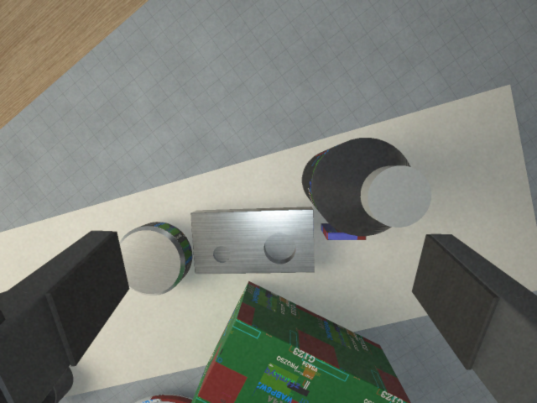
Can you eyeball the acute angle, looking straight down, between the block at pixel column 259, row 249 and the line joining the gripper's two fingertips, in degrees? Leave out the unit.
3
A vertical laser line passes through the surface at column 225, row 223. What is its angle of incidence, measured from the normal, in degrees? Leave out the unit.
0
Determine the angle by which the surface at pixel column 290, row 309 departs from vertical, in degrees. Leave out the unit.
0
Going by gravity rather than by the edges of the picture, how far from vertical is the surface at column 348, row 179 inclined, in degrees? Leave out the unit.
28
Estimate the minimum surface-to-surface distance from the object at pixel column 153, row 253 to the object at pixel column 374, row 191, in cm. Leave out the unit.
16
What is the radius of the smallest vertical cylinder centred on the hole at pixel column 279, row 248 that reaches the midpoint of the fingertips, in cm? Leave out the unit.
6
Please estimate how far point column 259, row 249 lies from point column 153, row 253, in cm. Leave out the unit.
12
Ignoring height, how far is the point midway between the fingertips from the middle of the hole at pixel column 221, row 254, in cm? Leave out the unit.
10
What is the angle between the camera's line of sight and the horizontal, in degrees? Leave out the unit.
82
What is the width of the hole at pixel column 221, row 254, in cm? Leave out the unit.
2
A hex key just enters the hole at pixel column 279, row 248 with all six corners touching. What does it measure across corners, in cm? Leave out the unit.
4
